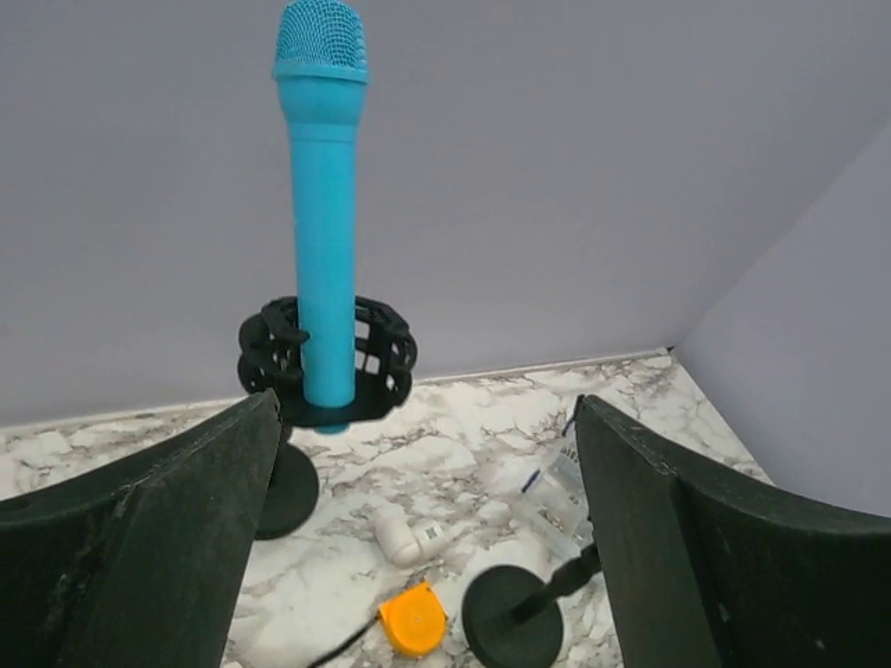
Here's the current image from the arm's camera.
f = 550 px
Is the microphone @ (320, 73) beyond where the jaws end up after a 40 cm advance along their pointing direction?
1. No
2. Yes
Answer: 1
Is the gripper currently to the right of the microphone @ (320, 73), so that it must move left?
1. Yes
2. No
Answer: 1
